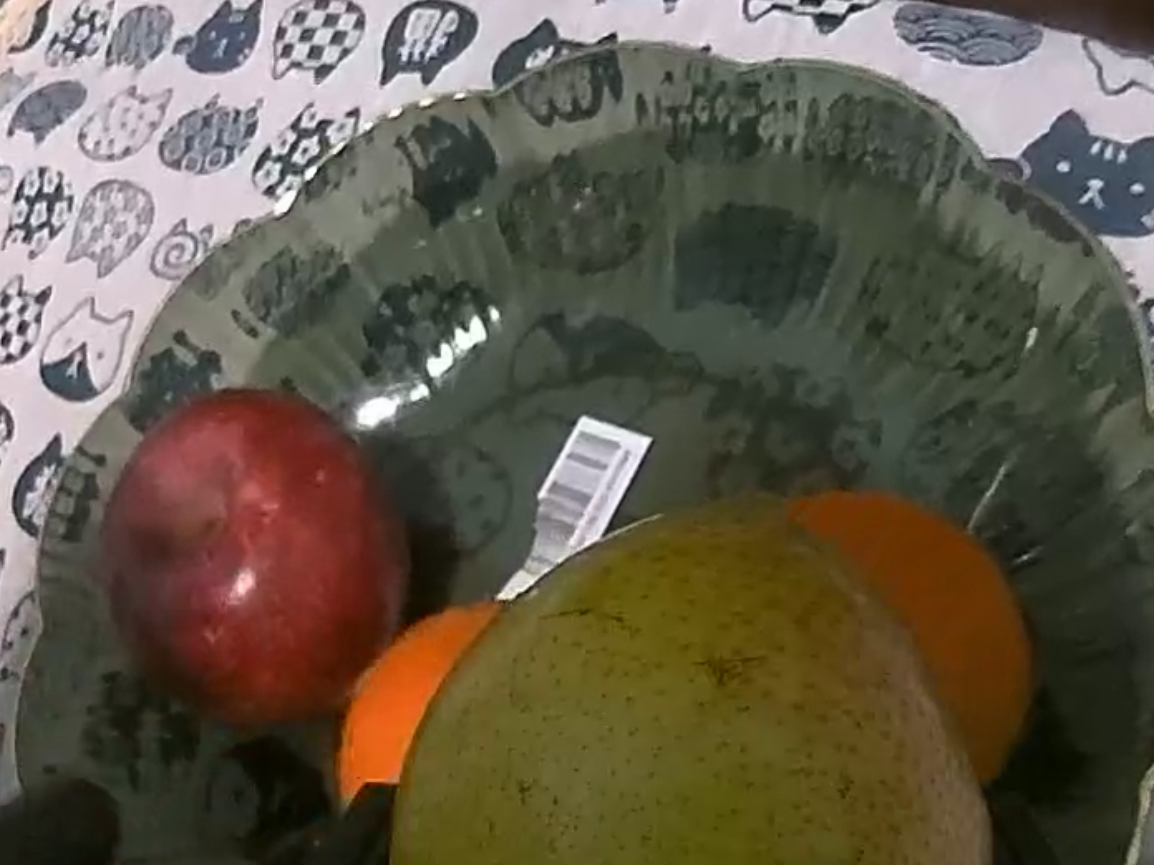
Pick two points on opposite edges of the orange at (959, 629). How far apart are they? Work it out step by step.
Actual span ~ 4.8 cm
Endpoints: (859, 491), (1025, 721)
Span in pixels = sqrt((1025 - 859)**2 + (721 - 491)**2) = 284 px
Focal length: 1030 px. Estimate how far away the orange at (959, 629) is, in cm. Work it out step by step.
Distance = focal length * actual span / span in pixels = 1030 * 4.8 / 284 = 17.4 cm
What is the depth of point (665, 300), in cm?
25.1
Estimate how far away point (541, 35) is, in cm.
27.7
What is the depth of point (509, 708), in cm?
9.1
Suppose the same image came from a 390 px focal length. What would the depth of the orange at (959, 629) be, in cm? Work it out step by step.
Distance = focal length * actual span / span in pixels = 390 * 4.8 / 284 = 6.6 cm
